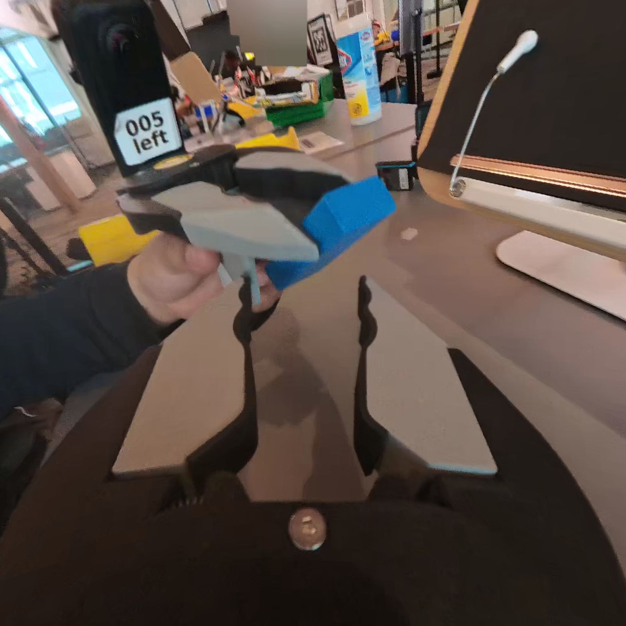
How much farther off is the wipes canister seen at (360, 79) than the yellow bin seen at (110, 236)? 37 centimeters
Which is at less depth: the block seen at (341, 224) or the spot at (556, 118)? The block seen at (341, 224)
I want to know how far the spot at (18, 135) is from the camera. 385 centimeters
